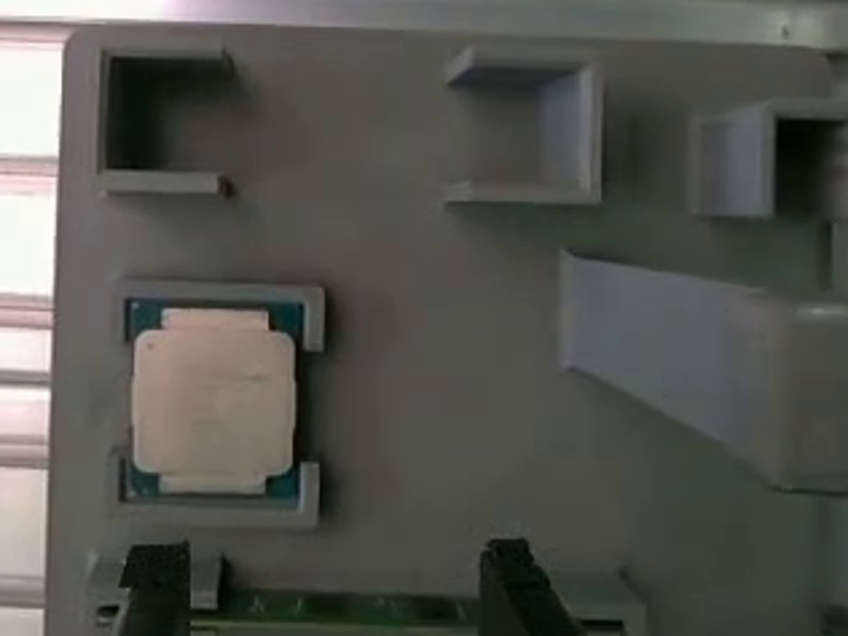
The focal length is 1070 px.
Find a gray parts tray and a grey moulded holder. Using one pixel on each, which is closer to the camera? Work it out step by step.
Gray parts tray: at (446, 433), depth ≈ 29.7 cm
Grey moulded holder: at (768, 159), depth ≈ 26.0 cm
Comparison: 26.0 < 29.7
Answer: grey moulded holder
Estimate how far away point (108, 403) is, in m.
0.297
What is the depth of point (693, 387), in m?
0.194
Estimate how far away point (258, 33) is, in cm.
30.1
